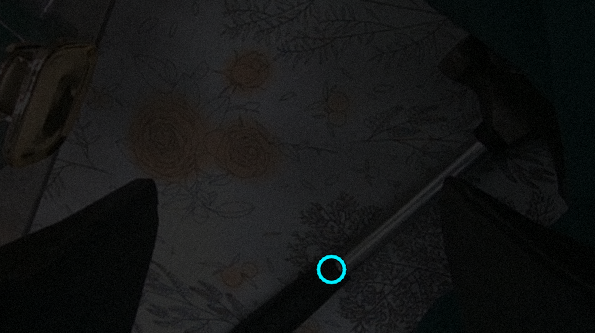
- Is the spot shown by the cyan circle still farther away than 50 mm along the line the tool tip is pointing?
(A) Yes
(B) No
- B
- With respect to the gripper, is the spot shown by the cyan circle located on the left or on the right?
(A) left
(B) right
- B
